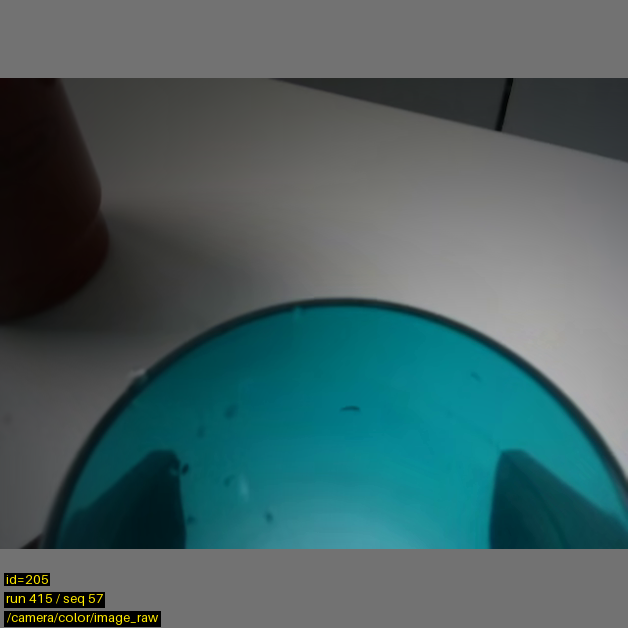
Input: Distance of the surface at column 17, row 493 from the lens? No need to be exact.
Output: Roughly 18 cm from the viewpoint.
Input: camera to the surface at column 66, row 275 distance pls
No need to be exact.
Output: That's 21 cm.
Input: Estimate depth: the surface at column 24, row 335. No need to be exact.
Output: Around 21 cm.
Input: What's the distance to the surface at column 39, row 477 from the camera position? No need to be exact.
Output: I'd estimate 18 cm.
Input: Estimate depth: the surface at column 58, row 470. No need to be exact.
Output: Maybe 18 cm.
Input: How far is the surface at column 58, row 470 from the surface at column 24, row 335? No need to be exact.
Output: Around 6 cm.
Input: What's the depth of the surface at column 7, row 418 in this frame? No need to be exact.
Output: It's 20 cm away.
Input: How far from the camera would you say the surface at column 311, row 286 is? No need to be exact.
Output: I'd estimate 22 cm.
